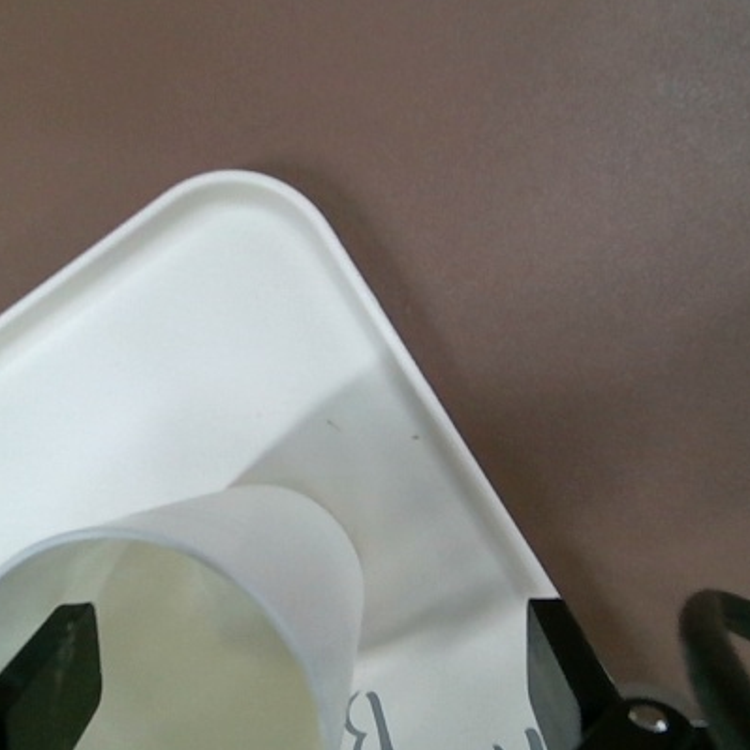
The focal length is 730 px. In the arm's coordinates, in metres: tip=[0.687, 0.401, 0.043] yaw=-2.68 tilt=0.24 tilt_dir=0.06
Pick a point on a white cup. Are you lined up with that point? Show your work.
White cup: at (239, 570)
Spot straight below the gripper: (320, 600)
Error right in the picture ≈ -0.009 m
Error up in the picture ≈ 0.016 m
Picture right, in the arm's axes = (cos(yaw), sin(yaw)) = (cos(-2.68), sin(-2.68)) = (-0.895, -0.445)
Picture up, in the arm's axes = (-sin(yaw), cos(yaw)) = (0.445, -0.895)
Move = error right × picture right + error up × picture up = -0.009 × (-0.895, -0.445) + 0.016 × (0.445, -0.895) = (0.015, -0.010) m
Goal = tip + move = (0.687, 0.401) + (0.015, -0.010) = (0.702, 0.391) m
Length of the move = √(0.015² + (-0.010)²) = 0.018 m
Lined up (within 0.02 m)? 0.018 < 0.02, so yes
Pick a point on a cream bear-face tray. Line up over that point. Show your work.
Cream bear-face tray: at (215, 352)
Spot straight below the gripper: (320, 600)
Error right in the picture ≈ -0.041 m
Error up in the picture ≈ 0.057 m
Picture right, in the arm's axes = (cos(yaw), sin(yaw)) = (cos(-2.68), sin(-2.68)) = (-0.895, -0.445)
Picture up, in the arm's axes = (-sin(yaw), cos(yaw)) = (0.445, -0.895)
Move = error right × picture right + error up × picture up = -0.041 × (-0.895, -0.445) + 0.057 × (0.445, -0.895) = (0.062, -0.033) m
Goal = tip + move = (0.687, 0.401) + (0.062, -0.033) = (0.749, 0.368) m
Length of the move = √(0.062² + (-0.033)²) = 0.070 m
Already lined up (within 0.02 m)? 0.070 ≥ 0.02, so no
